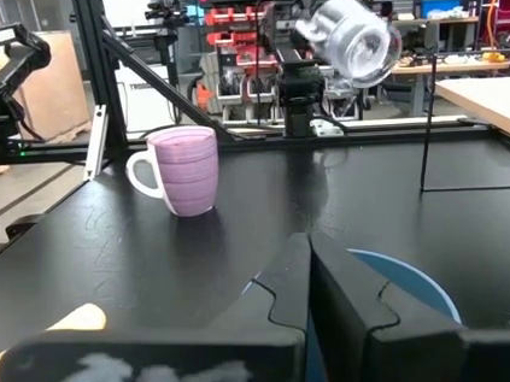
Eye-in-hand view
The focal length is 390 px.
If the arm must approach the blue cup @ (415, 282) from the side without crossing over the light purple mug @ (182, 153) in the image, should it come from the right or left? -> Right
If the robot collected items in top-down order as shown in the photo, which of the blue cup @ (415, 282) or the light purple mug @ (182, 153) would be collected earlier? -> The light purple mug
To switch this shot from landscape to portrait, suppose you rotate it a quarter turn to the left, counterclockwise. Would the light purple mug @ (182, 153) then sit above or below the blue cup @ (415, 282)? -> Below
